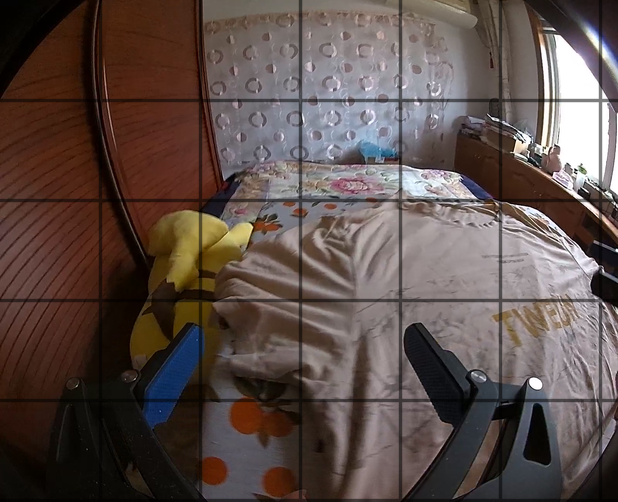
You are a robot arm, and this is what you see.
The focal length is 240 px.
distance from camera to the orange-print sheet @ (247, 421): 13 centimetres
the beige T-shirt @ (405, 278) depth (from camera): 22 centimetres
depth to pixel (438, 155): 184 centimetres
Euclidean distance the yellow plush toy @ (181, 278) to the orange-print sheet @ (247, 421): 27 centimetres
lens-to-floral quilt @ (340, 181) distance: 114 centimetres
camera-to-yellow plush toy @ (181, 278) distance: 33 centimetres
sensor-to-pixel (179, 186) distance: 77 centimetres
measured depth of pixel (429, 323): 18 centimetres
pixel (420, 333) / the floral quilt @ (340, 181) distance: 114 centimetres
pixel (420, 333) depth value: 9 centimetres
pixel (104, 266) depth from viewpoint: 43 centimetres
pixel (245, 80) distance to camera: 151 centimetres
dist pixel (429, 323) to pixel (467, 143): 229 centimetres
